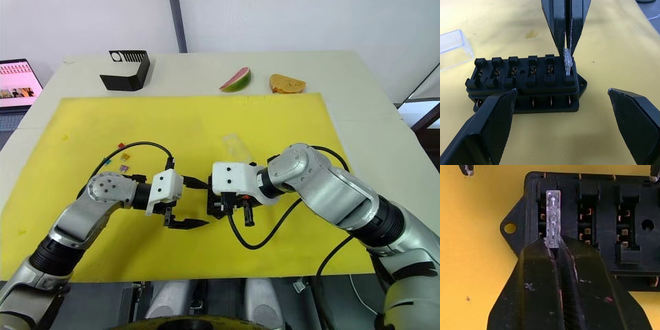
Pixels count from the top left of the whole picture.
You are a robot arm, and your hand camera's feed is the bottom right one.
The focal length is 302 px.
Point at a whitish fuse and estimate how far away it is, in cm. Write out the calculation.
Position in the image: (552, 217)
Edges: (553, 190), (553, 247)
Span in pixels = 247 - 190 = 57 px
Actual span ≈ 2.0 cm
Depth = focal length × actual span / span in pixels = 302 × 2.0 / 57 = 10.6 cm
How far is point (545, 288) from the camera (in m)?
0.065
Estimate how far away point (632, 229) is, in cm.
10.4
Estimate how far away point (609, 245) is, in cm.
10.3
